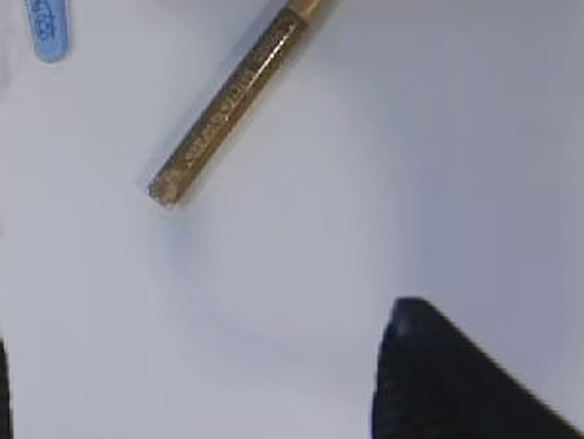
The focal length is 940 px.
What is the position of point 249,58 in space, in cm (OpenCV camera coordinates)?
(-1.7, -6.7, 39.0)

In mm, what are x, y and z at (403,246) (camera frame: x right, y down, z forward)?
(45, 11, 396)

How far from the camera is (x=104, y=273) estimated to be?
40.6cm

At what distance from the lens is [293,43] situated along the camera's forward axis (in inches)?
15.35

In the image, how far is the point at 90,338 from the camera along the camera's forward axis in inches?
16.00

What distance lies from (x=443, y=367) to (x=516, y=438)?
14 millimetres

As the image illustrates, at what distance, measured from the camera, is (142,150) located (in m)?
0.404

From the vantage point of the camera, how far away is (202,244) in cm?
40.2

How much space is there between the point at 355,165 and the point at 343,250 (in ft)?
0.116

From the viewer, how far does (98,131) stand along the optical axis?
40.6 cm

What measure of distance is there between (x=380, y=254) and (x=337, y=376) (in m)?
0.053

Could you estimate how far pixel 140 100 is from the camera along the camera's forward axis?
404 millimetres

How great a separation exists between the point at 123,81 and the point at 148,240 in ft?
0.232

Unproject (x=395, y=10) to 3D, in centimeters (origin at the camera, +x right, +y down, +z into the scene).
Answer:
(4.3, -8.8, 39.5)

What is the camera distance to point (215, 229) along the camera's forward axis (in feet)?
1.318

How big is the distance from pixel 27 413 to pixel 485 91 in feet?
0.779

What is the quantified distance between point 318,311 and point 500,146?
0.100 metres

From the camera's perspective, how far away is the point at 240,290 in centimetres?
40.1
